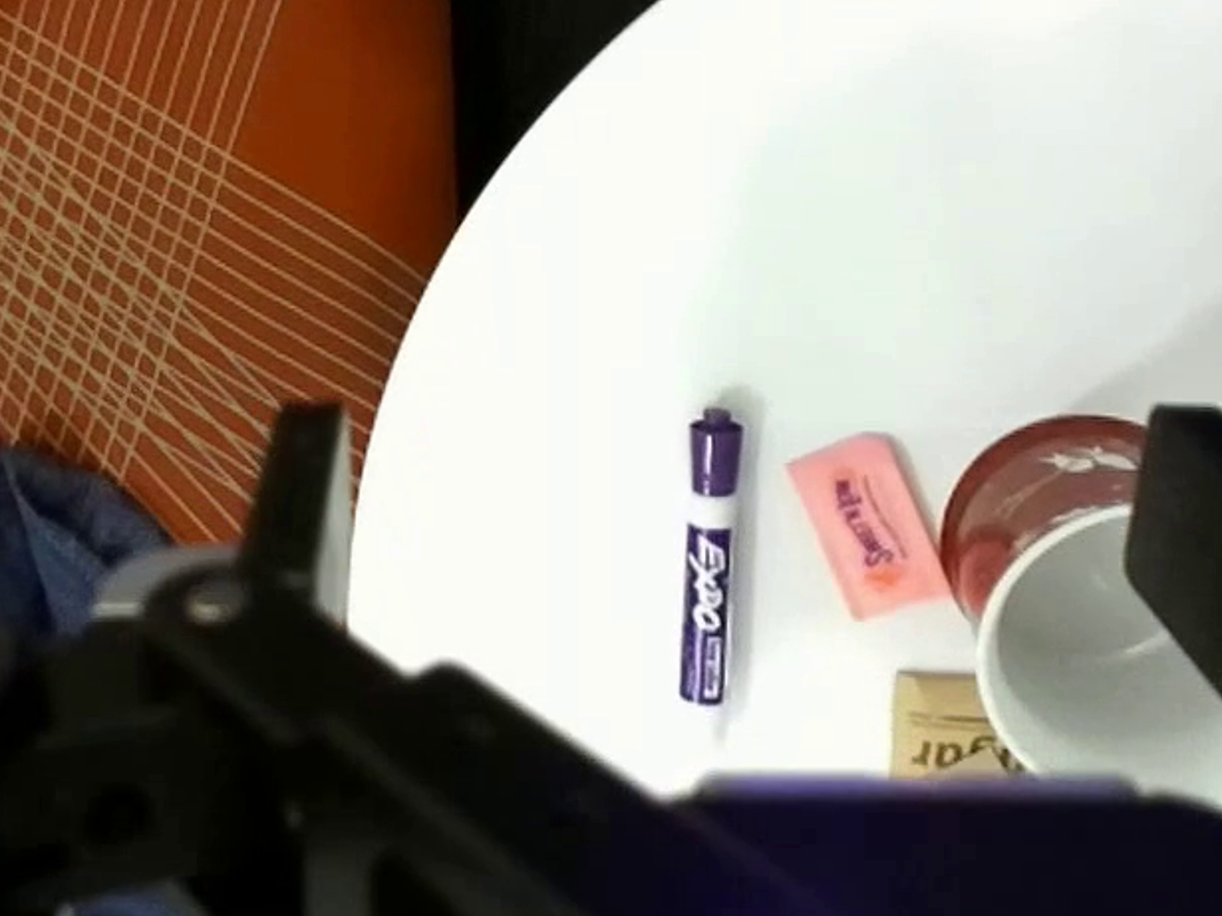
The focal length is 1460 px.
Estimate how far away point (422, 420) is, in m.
0.511
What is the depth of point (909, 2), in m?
0.464
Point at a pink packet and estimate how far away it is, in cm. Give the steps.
Position in the image: (865, 525)
Edge pixels: (836, 444), (901, 609)
Span in pixels = √((901 - 836)² + (609 - 444)²) = 177 px
Physical span ≈ 6.3 cm
Depth = focal length · physical span / span in pixels = 1460 · 6.3 / 177 = 52.0 cm
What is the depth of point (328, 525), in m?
0.133
